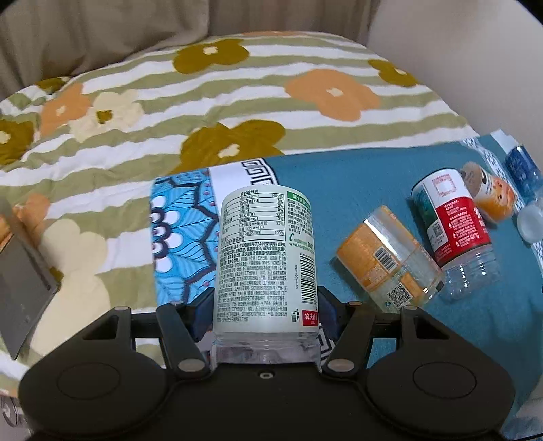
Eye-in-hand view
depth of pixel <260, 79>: 64.4 centimeters
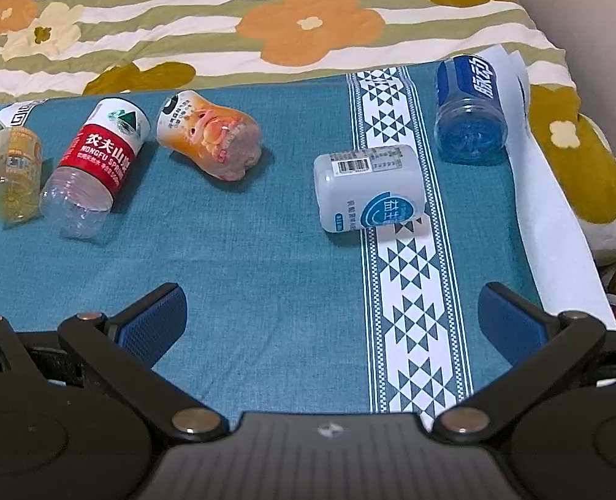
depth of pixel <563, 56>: 66.6 centimeters
